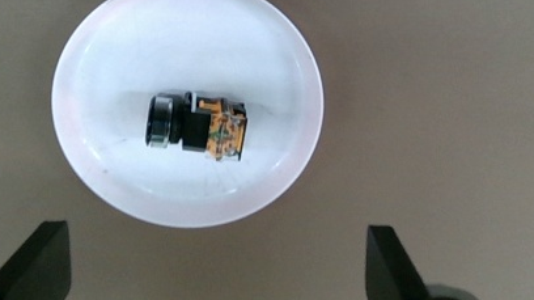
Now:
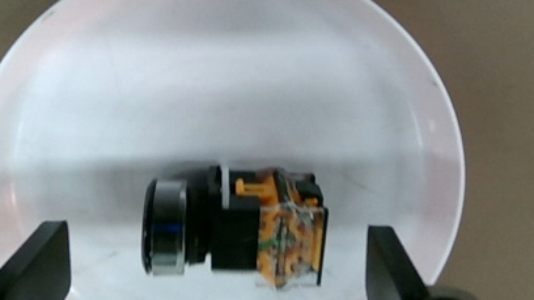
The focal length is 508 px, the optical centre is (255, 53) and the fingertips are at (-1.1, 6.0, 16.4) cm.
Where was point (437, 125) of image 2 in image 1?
[312, 82]
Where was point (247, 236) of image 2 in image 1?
[203, 128]
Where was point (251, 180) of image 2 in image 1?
[208, 101]
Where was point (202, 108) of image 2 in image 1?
[184, 59]
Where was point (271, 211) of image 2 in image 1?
[217, 116]
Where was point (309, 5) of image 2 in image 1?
[249, 9]
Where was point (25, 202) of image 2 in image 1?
[79, 105]
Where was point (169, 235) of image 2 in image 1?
[161, 125]
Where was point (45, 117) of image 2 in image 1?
[95, 57]
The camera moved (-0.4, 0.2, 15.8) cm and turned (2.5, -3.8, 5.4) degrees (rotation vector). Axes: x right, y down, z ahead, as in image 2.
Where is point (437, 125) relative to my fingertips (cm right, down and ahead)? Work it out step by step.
In image 1: (312, 82)
Lens distortion: small
Without the rotation = (312, 82) rotated by (-2.5, 3.8, -5.4) degrees = (350, 98)
Parallax in x = 350 − 437 = -87 px
Pixels from centre = 350 − 255 = 95 px
Depth = (focal length × move right − pixels from centre × move ahead) ÷ parallax = (508 × (-0.4) − 95 × 15.8) ÷ (-87) = (-203.2 − 1501) ÷ (-87) = -1704.2 ÷ (-87) = 19.6 cm
Right of the camera = (x − centre x) × depth ÷ focal length = (437 − 255) × 19.6 ÷ 508 = 7.0 cm
Down from the camera = (y − centre y) × depth ÷ focal length = (125 − 53) × 19.6 ÷ 508 = 2.8 cm
Offset = (right, down, depth) − fingertips = (7.0, 2.8, 19.6) − (-1.1, 6.0, 16.4) = (8.1, -3.2, 3.2) cm
Between the fingers? no
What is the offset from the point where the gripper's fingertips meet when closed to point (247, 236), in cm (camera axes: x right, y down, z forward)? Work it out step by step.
In image 1: (203, 128)
Lens distortion: small
Without the rotation = (203, 128) rotated by (-2.5, 3.8, -5.4) degrees = (245, 153)
Parallax in y = 153 − 236 = -83 px
Pixels from centre = 153 − 53 = 100 px
Depth = (focal length × move down − pixels from centre × move ahead) ÷ parallax = (508 × 0.2 − 100 × 15.8) ÷ (-83) = (101.6 − 1580) ÷ (-83) = -1478.4 ÷ (-83) = 17.8 cm
Right of the camera = (x − centre x) × depth ÷ focal length = (247 − 255) × 17.8 ÷ 508 = -0.3 cm
Down from the camera = (y − centre y) × depth ÷ focal length = (236 − 53) × 17.8 ÷ 508 = 6.4 cm
Offset = (right, down, depth) − fingertips = (-0.3, 6.4, 17.8) − (-1.1, 6.0, 16.4) = (0.8, 0.4, 1.4) cm
Between the fingers? maybe
